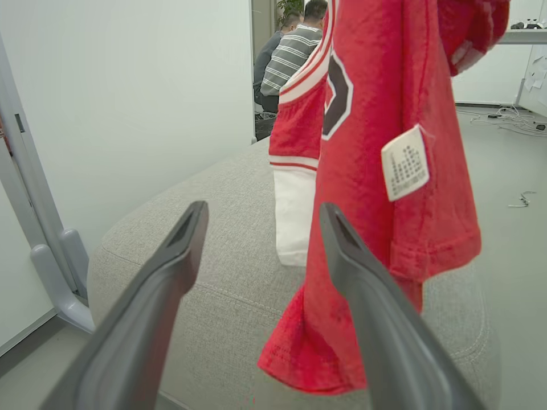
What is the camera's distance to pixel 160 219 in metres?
0.409

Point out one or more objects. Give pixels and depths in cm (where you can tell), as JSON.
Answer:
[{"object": "seat", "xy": [209, 239]}, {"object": "jersey", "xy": [380, 114], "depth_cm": 13.2}]

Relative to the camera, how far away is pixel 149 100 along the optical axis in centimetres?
72.9

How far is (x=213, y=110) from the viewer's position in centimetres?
99.2

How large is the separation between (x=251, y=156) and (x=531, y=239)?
0.932m

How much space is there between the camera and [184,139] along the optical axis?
34.78 inches

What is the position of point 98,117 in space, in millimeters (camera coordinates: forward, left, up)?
(612, 407, 206)

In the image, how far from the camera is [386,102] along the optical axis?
13.2 cm

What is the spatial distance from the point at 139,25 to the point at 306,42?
1.255 meters

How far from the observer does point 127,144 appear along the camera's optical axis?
2.283 ft

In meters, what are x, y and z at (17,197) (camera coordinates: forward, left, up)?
(0.490, 0.492, 0.014)

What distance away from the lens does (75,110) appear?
0.560 meters

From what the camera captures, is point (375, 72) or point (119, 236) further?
point (119, 236)

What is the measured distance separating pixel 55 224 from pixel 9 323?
210 millimetres

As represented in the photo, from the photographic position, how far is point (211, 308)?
30.1 cm

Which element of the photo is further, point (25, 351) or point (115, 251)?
point (25, 351)

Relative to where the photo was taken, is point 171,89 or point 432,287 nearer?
point 432,287

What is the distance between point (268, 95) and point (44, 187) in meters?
1.554
